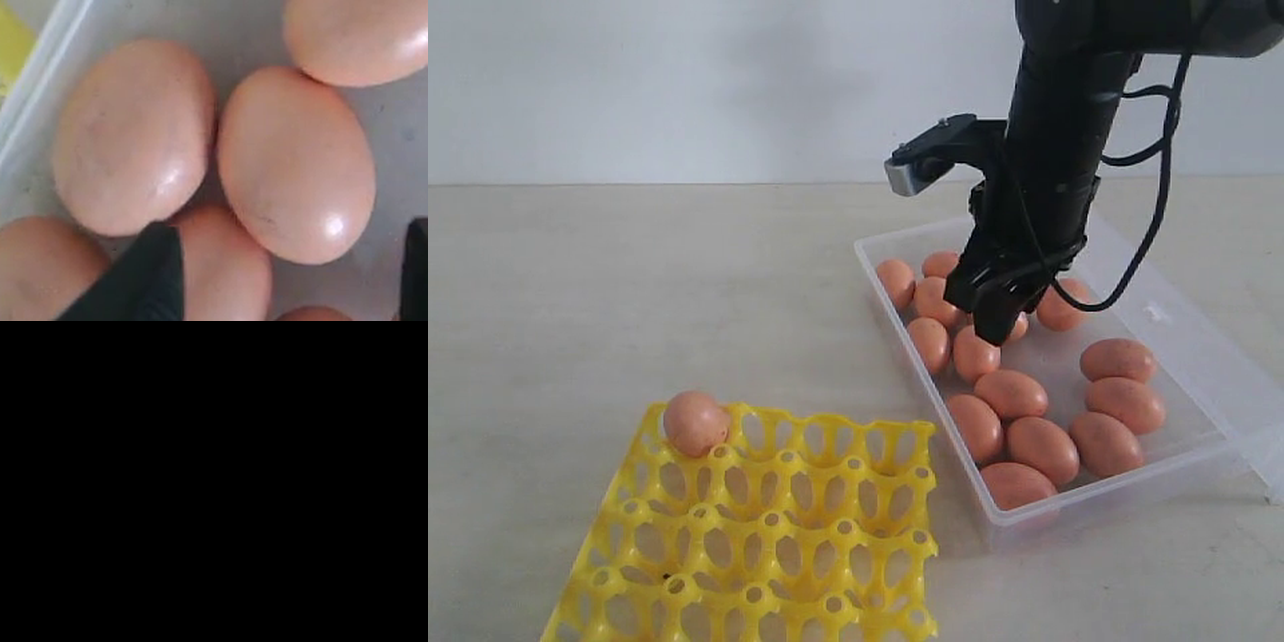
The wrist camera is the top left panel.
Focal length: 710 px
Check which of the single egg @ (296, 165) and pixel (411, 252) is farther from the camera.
the single egg @ (296, 165)
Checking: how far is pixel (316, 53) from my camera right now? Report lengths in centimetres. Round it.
about 18 centimetres
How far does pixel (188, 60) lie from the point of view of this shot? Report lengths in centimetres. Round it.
about 19 centimetres
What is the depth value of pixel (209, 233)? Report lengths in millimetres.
about 209 millimetres
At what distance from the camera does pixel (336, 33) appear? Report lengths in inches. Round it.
about 7 inches
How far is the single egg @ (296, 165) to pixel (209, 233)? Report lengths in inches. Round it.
about 2 inches
